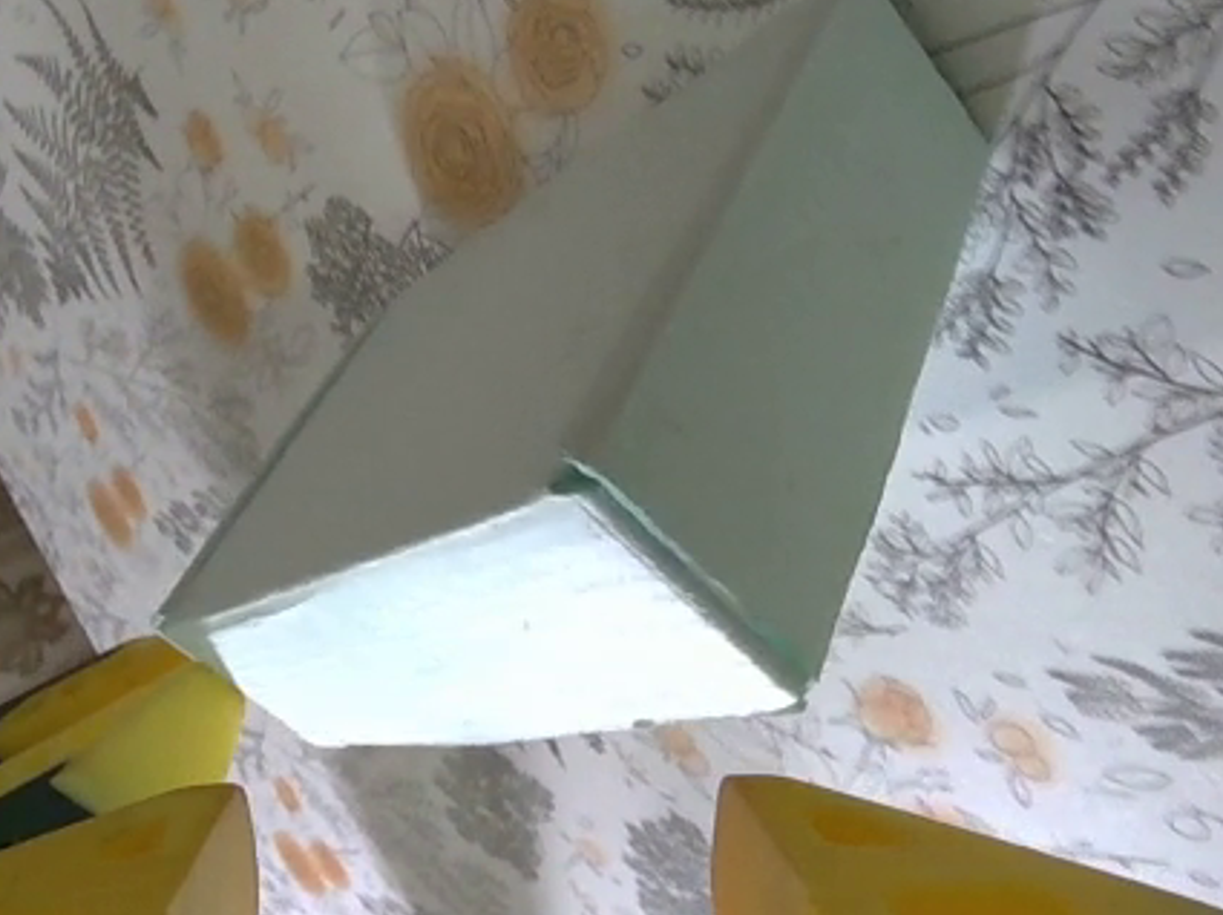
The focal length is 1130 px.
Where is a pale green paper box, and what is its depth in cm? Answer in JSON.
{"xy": [574, 496], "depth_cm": 11.8}
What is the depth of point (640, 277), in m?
0.148
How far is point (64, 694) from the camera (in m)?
0.262
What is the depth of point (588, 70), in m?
0.233
